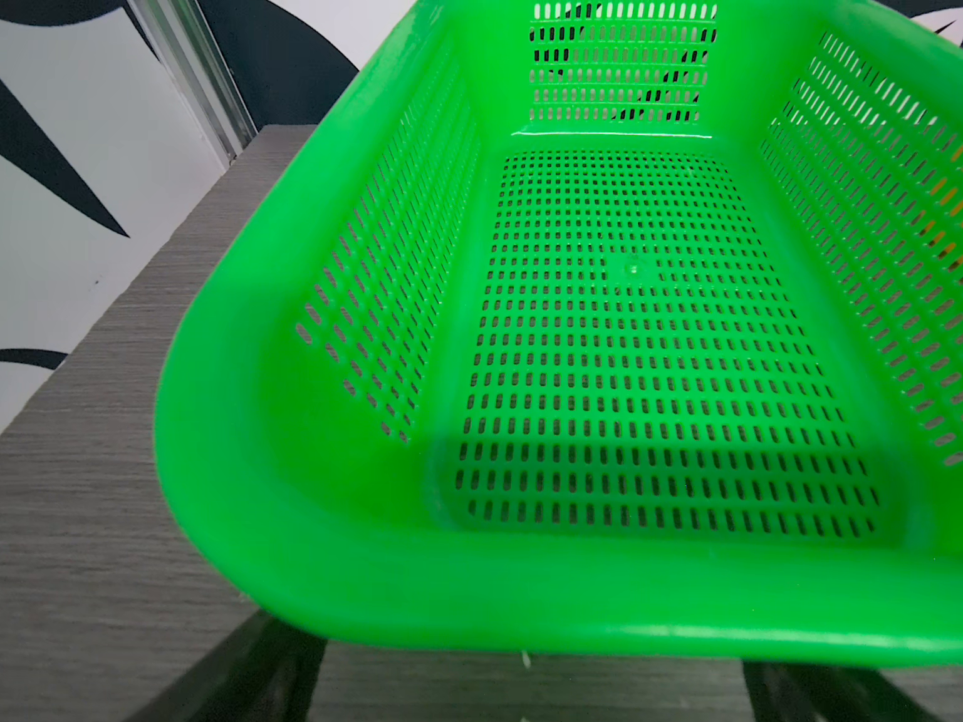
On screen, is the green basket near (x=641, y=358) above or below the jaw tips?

Above.

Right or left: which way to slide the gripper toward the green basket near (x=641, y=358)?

Right.

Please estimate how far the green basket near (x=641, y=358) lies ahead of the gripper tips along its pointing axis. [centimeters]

Roughly 12.2 cm.

